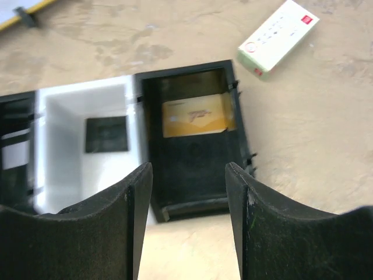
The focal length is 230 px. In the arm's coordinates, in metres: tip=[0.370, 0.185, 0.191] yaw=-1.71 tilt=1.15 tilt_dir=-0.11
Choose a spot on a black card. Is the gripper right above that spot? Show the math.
Black card: at (106, 134)
Where the gripper would land: (200, 186)
Offset right in the image ≈ -0.137 m
Offset up in the image ≈ 0.077 m
Image right, in the arm's axes = (cos(yaw), sin(yaw)) = (cos(-1.71), sin(-1.71)) = (-0.139, -0.990)
Image up, in the arm's axes = (-sin(yaw), cos(yaw)) = (0.990, -0.139)
Move = offset right · image right + offset up · image up = -0.137 · (-0.139, -0.990) + 0.077 · (0.990, -0.139) = (0.095, 0.125) m
Goal = tip + move = (0.370, 0.185) + (0.095, 0.125) = (0.465, 0.310) m
Length of the move = √(0.095² + 0.125²) = 0.157 m
Lined up (within 0.02 m)? 0.157 ≥ 0.02, so no
